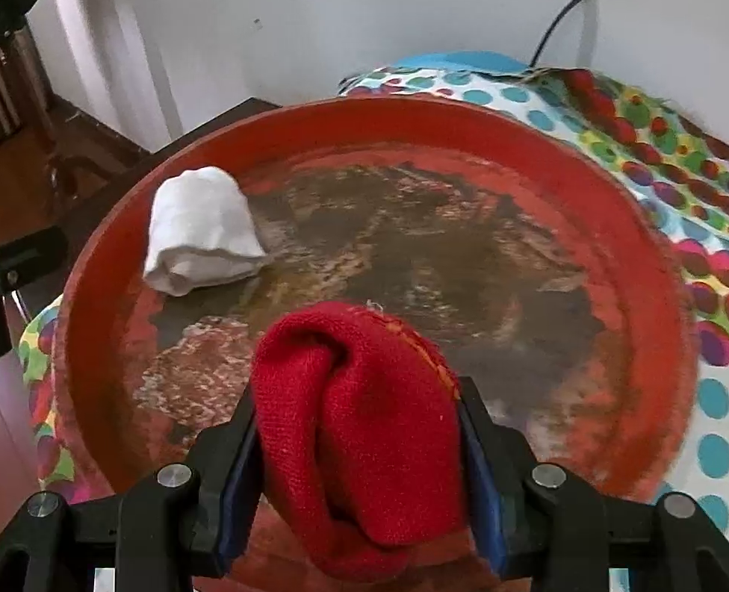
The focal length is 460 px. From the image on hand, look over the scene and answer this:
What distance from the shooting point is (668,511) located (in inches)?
2.45

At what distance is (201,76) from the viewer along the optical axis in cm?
82.2

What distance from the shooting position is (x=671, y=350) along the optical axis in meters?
0.180

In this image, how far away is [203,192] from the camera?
241 mm

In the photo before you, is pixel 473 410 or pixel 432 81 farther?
pixel 432 81

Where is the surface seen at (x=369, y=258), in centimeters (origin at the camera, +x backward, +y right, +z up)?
(-26.4, 0.3, 2.1)

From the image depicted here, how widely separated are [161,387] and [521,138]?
0.893 feet

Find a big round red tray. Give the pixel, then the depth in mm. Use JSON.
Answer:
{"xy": [653, 241], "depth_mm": 214}

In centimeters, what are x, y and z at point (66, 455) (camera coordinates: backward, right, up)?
(-18.9, -15.1, -8.4)

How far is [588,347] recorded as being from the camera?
0.217 m

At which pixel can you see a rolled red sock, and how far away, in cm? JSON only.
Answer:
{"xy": [354, 427], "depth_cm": 8.6}

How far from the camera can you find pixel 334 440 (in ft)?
0.282

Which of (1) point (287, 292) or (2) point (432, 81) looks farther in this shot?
(2) point (432, 81)

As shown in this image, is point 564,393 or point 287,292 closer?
point 564,393

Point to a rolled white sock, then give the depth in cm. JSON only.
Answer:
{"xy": [202, 233], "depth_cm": 22.9}

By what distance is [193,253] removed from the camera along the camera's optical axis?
0.745 ft

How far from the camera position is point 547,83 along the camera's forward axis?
0.349 m

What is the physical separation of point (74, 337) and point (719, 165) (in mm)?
485

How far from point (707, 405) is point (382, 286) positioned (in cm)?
19.2

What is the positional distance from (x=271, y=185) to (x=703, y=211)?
327mm
